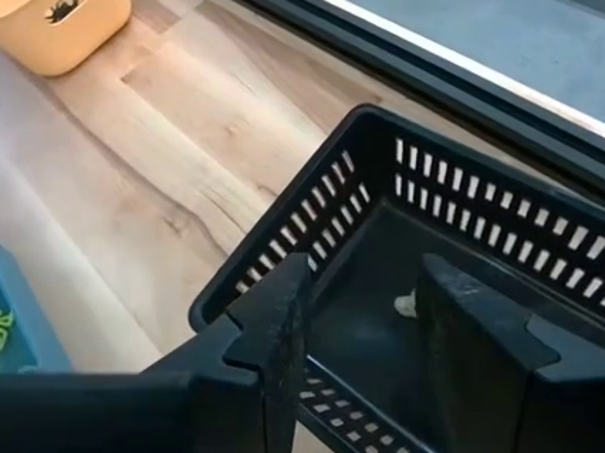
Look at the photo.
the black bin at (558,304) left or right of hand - right
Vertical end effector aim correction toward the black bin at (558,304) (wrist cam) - down
